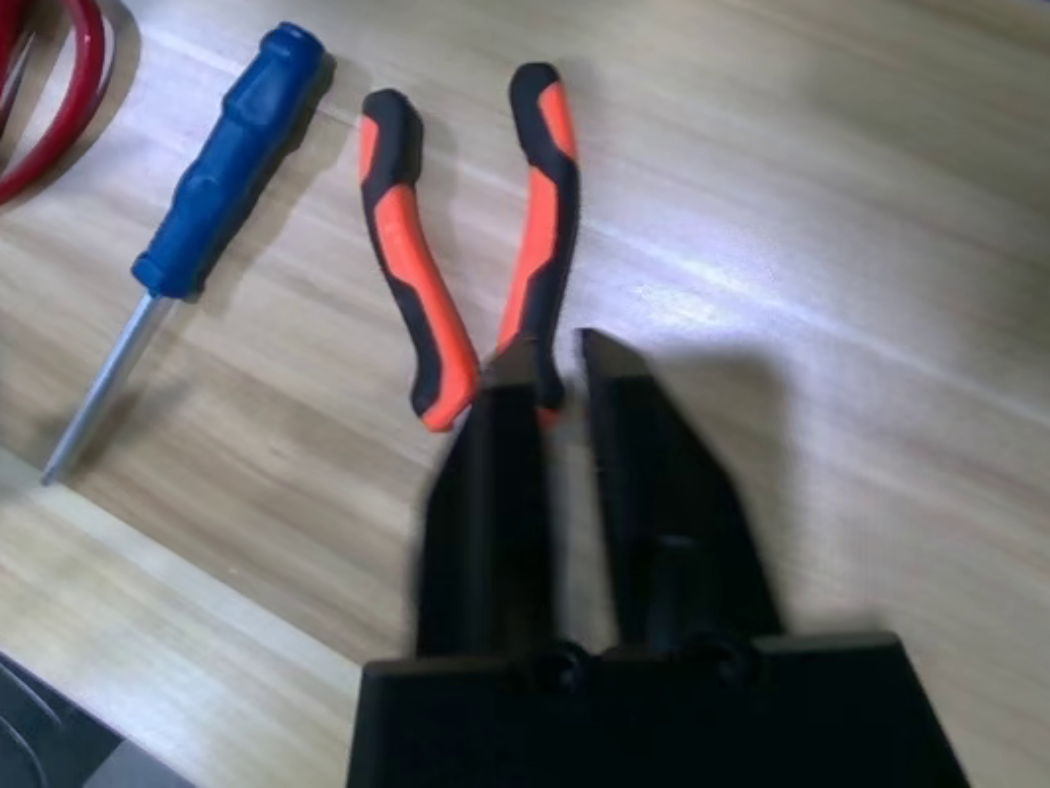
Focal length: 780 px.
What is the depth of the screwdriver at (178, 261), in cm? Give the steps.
True size ≈ 15.1 cm
Endpoints: (66, 469), (304, 29)
Size in the image = √((304 - 66)² + (469 - 29)²) = 500 px
Distance from the camera = focal length · true size / size in the image = 780 · 15.1 / 500 = 23.6 cm
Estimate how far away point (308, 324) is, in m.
0.23
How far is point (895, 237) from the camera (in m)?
0.20
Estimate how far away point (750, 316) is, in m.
0.20
